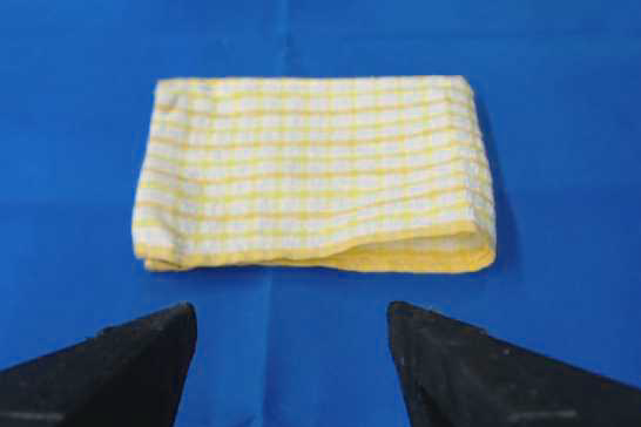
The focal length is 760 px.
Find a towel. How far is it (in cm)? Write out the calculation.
Pixel: (362, 175)
Edges: (140, 174), (490, 174)
Apparent size = 490 - 140 = 350 px
Actual size ≈ 18.0 cm
Distance from the camera = focal length · actual size / apparent size = 760 · 18.0 / 350 = 39.1 cm
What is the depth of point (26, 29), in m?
0.528
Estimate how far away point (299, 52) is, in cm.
49.5
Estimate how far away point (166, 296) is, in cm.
37.0
